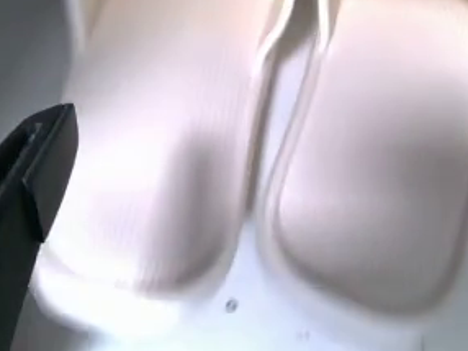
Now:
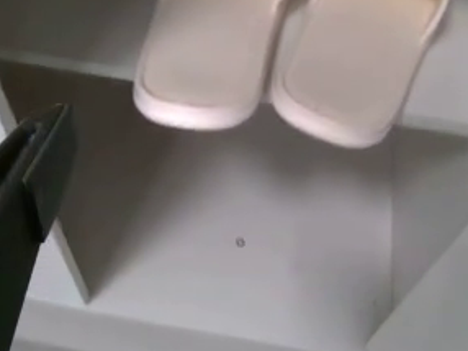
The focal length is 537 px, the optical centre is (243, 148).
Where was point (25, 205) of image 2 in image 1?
on the gripper
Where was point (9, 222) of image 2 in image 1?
on the gripper
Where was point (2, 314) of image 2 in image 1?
on the gripper
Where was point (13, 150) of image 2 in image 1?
on the gripper
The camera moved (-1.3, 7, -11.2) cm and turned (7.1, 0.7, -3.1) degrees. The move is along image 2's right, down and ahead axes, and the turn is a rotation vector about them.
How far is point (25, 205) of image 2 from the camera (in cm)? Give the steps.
In image 1: it moves with the camera, so can't triangulate
Depth ≈ 9.8 cm
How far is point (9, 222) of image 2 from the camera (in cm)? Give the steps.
In image 1: it moves with the camera, so can't triangulate
Depth ≈ 8.9 cm
